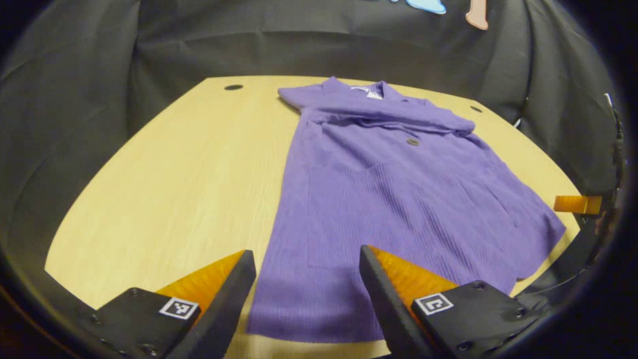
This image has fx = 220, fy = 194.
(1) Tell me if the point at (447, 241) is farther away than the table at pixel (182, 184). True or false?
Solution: False
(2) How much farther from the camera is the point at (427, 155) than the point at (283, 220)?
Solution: 11.3 centimetres
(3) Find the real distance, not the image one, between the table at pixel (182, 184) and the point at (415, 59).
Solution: 90.5 centimetres
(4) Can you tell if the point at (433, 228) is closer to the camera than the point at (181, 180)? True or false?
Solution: True
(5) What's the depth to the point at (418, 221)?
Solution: 23.0 centimetres
